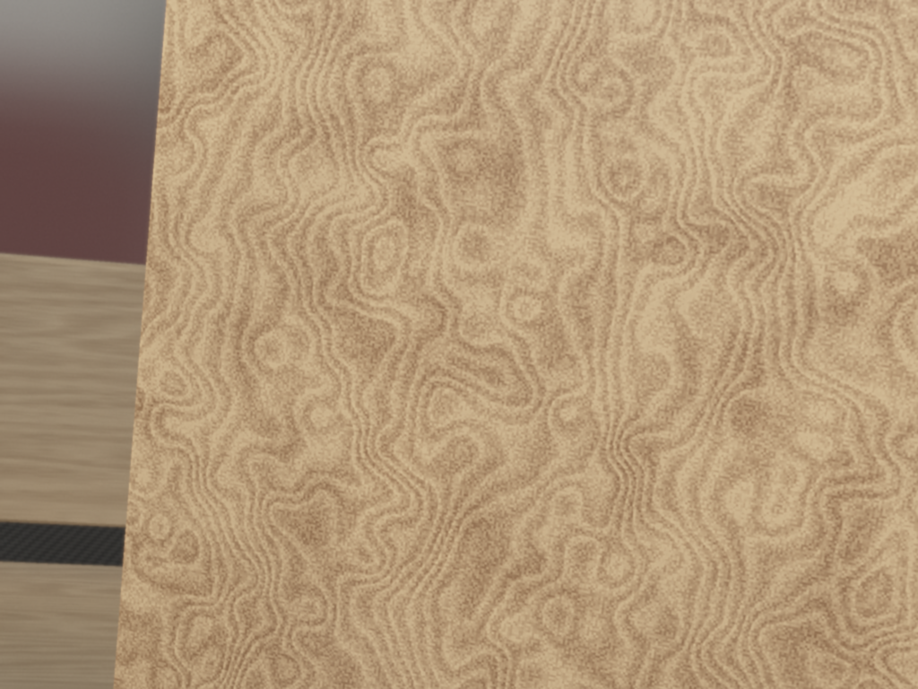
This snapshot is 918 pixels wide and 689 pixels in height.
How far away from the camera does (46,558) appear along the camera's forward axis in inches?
130.66

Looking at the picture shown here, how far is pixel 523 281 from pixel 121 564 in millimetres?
3164

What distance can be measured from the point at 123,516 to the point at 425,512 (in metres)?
1.710

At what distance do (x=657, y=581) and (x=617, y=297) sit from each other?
55 mm

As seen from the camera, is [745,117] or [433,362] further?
[433,362]

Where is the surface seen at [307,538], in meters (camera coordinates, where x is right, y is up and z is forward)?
(-0.031, -0.039, 0.315)

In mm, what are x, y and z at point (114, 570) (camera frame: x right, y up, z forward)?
(-437, -286, 1968)

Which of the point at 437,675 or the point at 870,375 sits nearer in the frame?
the point at 870,375

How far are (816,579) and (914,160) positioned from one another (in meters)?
0.079

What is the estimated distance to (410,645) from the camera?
12.29 inches

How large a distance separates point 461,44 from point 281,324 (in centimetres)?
6.6

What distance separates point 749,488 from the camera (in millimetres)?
290

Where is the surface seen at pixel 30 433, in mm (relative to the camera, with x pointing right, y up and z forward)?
(-527, -110, 1912)

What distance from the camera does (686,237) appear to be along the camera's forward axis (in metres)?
0.286

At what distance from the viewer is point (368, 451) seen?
0.308 meters

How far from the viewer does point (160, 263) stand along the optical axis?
0.314 meters

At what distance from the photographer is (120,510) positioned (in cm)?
195.4

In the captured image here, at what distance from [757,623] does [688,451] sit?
35 mm

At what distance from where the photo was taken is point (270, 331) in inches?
12.21

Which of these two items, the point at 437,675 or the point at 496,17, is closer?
the point at 496,17

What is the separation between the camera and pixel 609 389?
0.294 metres
